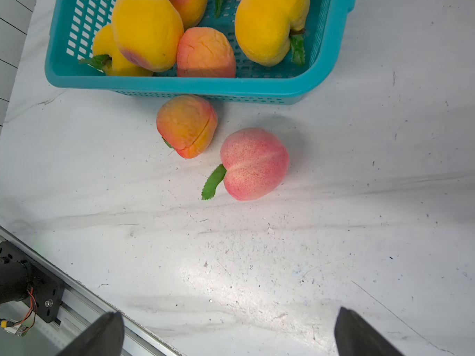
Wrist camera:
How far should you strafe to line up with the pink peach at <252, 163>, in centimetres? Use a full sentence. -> Laterally, the pink peach at <252, 163> lies away from the gripper tips by 2.2 centimetres right.
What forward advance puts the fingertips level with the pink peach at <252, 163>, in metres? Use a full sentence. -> Along the gripper's pointing direction, the pink peach at <252, 163> lies ahead of the fingertips by 0.153 metres.
